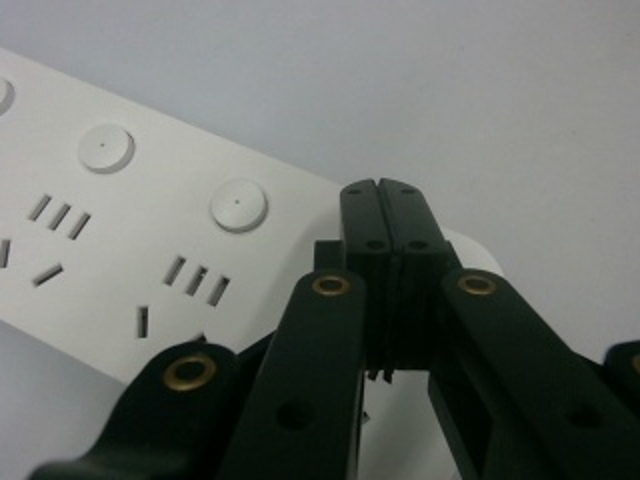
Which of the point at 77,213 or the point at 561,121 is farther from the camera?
the point at 561,121

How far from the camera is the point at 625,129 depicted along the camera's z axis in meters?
0.151

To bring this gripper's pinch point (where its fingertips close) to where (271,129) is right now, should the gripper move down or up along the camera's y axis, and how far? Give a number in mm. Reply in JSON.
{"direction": "up", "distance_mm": 42}

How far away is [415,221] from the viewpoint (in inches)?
3.52

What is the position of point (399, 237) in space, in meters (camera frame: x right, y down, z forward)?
(0.016, -0.001, 0.084)

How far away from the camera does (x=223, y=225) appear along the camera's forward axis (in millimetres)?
115

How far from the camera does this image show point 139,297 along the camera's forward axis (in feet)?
0.365

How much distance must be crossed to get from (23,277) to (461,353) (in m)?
0.110

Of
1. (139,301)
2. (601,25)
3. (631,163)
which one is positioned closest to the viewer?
(139,301)

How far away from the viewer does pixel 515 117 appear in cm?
15.5

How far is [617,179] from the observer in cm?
14.5

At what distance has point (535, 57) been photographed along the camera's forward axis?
0.164 meters

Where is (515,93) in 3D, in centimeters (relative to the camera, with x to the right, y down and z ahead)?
(7.4, -5.5, 15.9)

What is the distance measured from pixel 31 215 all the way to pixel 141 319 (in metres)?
0.044

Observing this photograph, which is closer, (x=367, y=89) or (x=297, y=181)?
(x=297, y=181)

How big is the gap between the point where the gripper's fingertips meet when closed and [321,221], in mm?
18

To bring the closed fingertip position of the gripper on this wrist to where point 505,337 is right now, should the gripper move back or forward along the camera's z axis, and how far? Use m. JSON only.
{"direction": "back", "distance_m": 0.051}

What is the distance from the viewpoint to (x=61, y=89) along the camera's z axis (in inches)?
5.27

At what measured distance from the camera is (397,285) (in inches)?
3.14

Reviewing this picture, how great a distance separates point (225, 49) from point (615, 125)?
0.494 feet

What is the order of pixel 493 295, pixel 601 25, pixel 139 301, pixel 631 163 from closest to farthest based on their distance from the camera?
pixel 493 295 < pixel 139 301 < pixel 631 163 < pixel 601 25

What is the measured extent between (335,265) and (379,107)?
0.093 metres

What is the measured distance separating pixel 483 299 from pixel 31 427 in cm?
13.5

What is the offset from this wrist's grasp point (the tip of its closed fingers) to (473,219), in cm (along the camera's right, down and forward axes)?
(3.5, -0.9, 3.3)

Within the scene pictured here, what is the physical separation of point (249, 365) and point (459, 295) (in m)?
0.035

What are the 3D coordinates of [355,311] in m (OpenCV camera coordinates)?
(0.006, 0.011, 0.068)

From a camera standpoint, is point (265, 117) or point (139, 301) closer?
point (139, 301)
